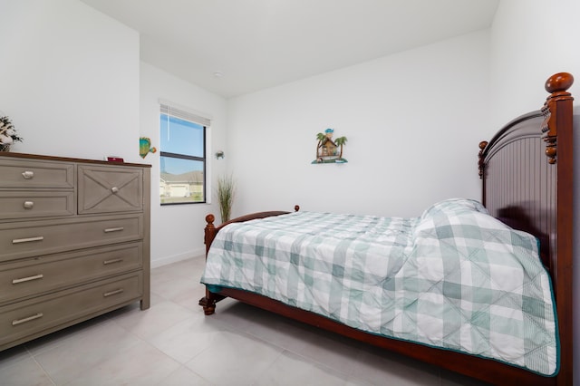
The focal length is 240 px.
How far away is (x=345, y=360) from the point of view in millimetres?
1513

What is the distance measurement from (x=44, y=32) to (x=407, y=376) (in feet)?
12.0

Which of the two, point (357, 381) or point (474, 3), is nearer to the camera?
point (357, 381)

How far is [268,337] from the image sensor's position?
1.74 metres

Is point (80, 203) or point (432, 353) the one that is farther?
point (80, 203)

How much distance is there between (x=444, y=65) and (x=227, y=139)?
11.1ft

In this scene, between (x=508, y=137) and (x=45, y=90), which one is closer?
(x=508, y=137)

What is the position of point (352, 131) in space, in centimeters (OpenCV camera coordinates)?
(85, -83, 326)

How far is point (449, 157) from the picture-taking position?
105 inches

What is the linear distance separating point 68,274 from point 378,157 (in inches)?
127

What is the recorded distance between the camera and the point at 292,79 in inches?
144

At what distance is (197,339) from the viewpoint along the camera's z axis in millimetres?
1712

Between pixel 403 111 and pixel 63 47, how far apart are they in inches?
137

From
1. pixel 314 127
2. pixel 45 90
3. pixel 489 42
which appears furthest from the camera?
pixel 314 127

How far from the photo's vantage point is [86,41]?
2.21 m

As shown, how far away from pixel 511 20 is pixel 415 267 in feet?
6.96

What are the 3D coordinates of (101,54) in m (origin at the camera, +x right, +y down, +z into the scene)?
(-1.82, -1.34, 2.31)

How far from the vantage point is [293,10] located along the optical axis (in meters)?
2.24

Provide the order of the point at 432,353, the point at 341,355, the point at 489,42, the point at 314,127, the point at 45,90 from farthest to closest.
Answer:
the point at 314,127, the point at 489,42, the point at 45,90, the point at 341,355, the point at 432,353

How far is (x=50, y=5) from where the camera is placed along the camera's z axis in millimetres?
2008

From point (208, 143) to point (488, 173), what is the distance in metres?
3.80

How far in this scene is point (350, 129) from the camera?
3.27m

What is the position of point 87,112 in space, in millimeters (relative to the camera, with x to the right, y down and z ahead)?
(-1893, -749, 2232)
